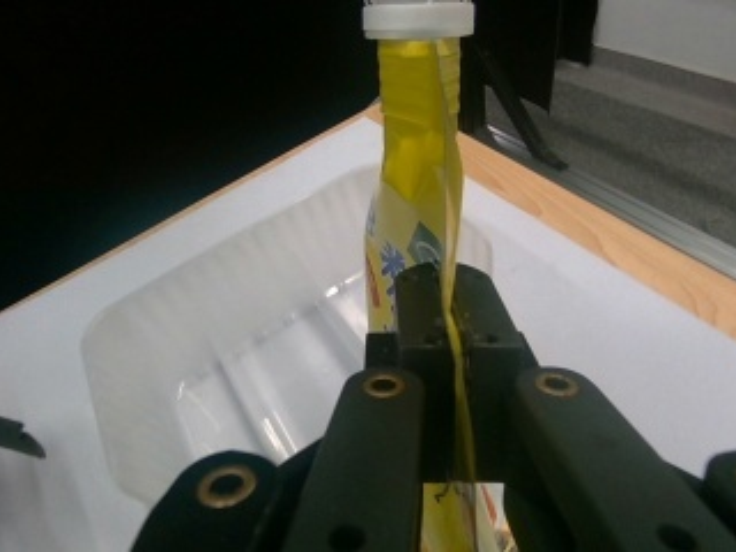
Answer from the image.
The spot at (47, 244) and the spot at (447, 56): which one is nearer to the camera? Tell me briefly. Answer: the spot at (447, 56)
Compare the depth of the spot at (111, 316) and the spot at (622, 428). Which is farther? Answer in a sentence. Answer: The spot at (111, 316) is further away.
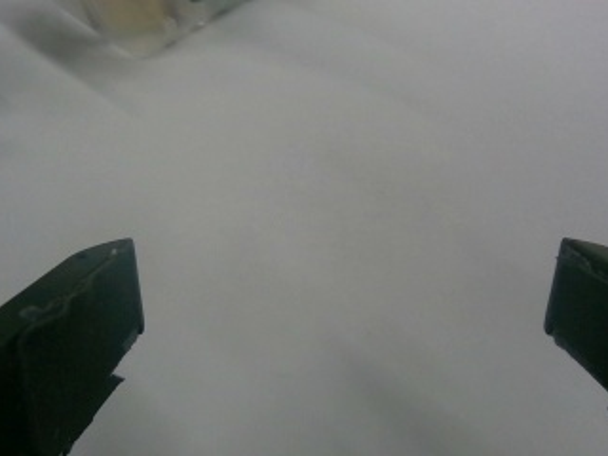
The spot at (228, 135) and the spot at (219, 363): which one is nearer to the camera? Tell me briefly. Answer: the spot at (219, 363)
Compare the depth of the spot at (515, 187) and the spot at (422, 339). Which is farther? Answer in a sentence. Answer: The spot at (515, 187) is further away.
